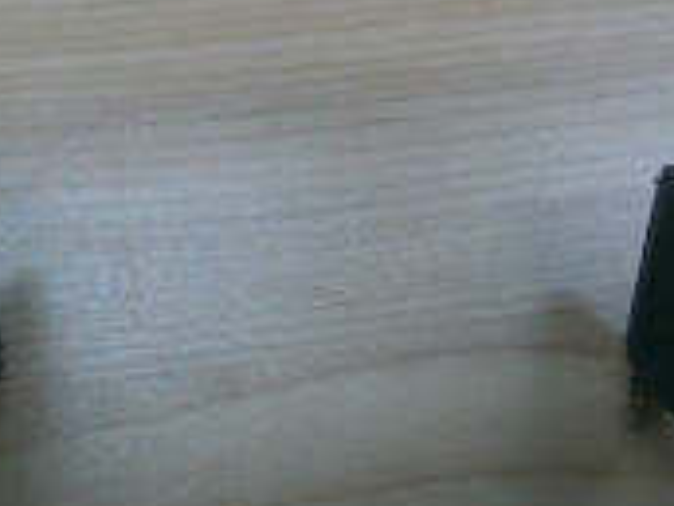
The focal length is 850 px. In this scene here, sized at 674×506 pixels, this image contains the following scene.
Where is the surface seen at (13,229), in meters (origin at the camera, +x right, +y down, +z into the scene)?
(-0.052, -0.004, 0.133)

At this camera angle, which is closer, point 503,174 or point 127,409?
point 127,409

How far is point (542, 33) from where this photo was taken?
158 mm

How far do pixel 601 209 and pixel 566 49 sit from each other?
0.031m

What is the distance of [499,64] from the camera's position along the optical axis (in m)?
0.154

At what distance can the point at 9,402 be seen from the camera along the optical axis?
124 mm

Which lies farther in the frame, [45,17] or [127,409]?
[45,17]

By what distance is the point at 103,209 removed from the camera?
13.6 centimetres

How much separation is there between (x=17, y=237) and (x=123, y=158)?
0.071ft

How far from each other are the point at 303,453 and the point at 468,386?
2.7 cm

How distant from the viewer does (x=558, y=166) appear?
149 millimetres

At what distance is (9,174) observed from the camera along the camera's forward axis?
0.136 m

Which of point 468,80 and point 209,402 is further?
point 468,80

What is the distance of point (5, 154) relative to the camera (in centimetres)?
13.7

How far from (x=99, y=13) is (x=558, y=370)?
9.8 cm

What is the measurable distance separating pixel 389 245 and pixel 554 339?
0.095ft

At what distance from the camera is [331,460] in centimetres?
12.7

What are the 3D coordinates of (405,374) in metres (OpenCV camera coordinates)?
(0.010, 0.018, 0.133)

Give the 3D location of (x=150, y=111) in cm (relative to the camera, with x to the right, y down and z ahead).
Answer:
(-3.2, -2.4, 14.2)

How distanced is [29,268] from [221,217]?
0.032 m

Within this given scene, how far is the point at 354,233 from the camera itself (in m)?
0.140
